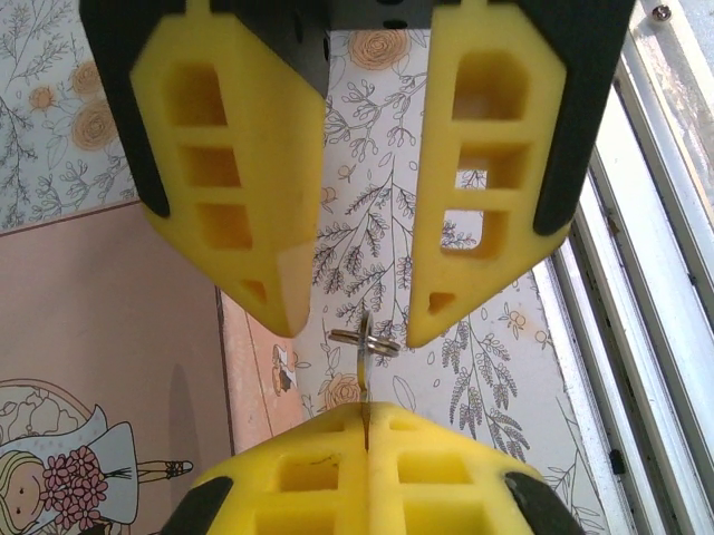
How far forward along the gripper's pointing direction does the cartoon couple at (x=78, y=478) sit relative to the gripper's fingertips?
approximately 4.1 cm

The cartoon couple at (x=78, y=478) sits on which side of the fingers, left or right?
left

